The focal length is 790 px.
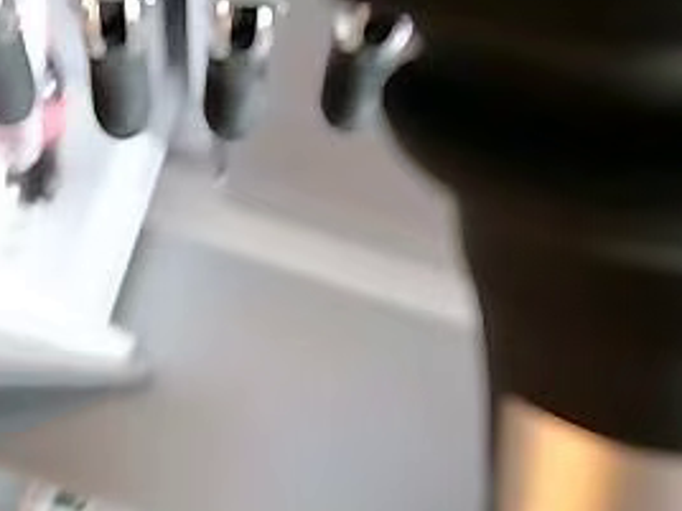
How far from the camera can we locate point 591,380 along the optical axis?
0.069 m

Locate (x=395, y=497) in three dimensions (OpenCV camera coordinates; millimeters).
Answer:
(57, 255, 839)

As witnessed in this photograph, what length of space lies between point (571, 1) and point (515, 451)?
0.042m

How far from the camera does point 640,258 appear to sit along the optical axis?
0.061m

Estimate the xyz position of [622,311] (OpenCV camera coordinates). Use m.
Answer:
(0.021, 0.005, 0.065)

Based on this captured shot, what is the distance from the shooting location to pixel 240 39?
169mm

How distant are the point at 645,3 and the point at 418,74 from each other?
2.0cm

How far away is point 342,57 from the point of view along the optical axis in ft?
0.558

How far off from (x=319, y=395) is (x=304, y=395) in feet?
0.054

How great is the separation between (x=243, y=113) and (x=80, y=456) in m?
0.697

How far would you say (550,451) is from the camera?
75 millimetres

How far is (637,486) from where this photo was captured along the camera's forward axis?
0.234ft

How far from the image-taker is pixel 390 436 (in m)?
0.854

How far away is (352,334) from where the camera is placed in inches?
34.52

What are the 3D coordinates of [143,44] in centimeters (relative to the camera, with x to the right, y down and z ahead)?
(-4.4, -4.7, 17.9)

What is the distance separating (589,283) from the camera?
65 mm

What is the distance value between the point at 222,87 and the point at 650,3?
0.139 metres

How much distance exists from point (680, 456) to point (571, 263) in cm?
1.9
